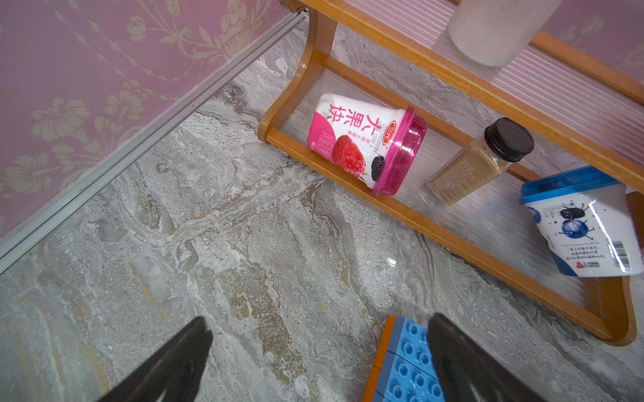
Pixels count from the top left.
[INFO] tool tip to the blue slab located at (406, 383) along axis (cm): 4
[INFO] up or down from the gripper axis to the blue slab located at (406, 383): down
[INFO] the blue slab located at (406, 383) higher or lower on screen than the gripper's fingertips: lower
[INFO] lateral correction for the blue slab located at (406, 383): right
